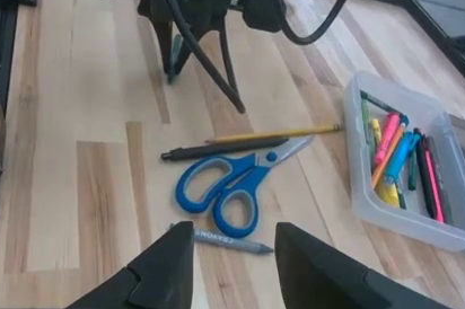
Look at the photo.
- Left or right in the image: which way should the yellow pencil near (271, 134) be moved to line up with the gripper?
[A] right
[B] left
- [B] left
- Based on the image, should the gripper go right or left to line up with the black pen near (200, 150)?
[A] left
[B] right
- [A] left
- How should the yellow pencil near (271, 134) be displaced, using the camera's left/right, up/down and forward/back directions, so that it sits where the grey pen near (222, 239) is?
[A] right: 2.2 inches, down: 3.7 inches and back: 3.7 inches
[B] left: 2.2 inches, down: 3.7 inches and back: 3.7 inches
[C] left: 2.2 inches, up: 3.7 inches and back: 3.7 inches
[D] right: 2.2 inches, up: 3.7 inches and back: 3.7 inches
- [B] left: 2.2 inches, down: 3.7 inches and back: 3.7 inches
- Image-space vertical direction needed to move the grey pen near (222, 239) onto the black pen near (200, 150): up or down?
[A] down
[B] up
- [B] up
